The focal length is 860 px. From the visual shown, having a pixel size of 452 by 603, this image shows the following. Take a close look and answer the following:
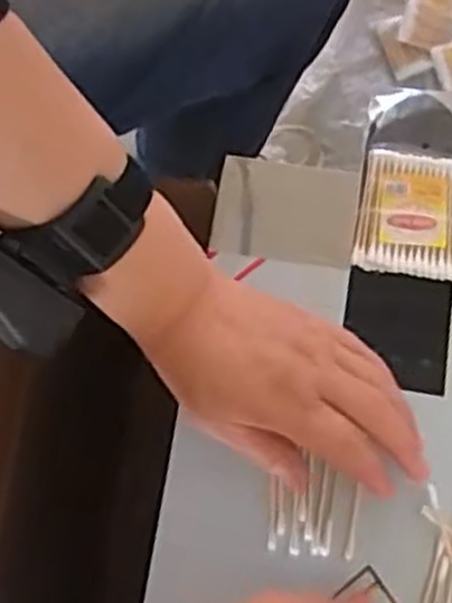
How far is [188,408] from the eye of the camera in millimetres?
444

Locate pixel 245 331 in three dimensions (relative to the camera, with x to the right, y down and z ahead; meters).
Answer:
(0.011, 0.015, 0.450)

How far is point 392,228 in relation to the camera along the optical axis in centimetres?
48.9

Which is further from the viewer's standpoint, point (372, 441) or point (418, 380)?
point (418, 380)

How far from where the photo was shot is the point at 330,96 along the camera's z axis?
3.136 feet

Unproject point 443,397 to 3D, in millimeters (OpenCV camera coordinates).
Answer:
(122, 54, 480)

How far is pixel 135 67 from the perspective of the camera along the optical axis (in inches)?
19.66

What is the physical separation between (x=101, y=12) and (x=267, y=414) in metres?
0.237

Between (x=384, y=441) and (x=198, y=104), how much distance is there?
0.836 feet

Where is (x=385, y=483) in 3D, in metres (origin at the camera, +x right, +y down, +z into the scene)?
(0.081, 0.091, 0.442)

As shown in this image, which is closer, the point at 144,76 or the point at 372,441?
the point at 372,441

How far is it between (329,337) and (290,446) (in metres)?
0.059

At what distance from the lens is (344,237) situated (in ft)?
1.631

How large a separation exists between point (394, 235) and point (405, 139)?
0.221 feet

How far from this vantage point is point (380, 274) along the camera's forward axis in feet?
1.613

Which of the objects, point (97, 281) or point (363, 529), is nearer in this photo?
point (97, 281)

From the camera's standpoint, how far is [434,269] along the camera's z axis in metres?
0.486

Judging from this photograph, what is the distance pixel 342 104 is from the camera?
0.954m

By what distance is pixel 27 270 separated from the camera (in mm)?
404

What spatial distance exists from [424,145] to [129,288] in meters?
0.205

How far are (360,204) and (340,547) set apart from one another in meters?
0.189
